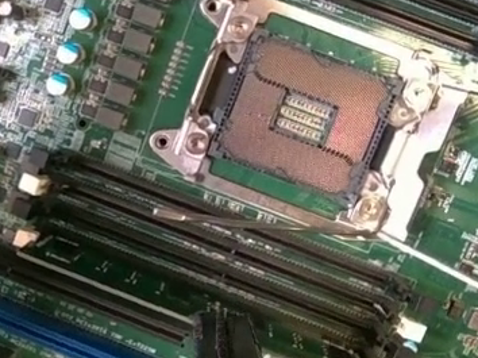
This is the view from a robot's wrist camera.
[request] Does the CPU socket stretch wider than 6 centimeters? (Y/N)
[reply] Y
[request] Find the depth of the CPU socket. No need to be exact.
[reply] approx. 20 centimeters
